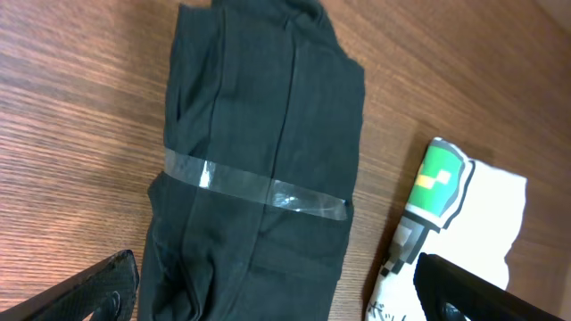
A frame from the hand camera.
Q: Gripper pointing at the black garment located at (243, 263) with under 0.02 m of offset from its axis? Write 1 for yes and 0 for no.
A: 0
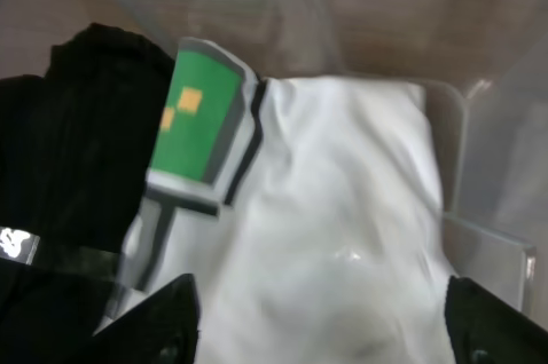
Q: Gripper pointing at the white garment located at (315, 261) with under 0.015 m of offset from its axis? Write 1 for yes and 0 for no.
A: 0
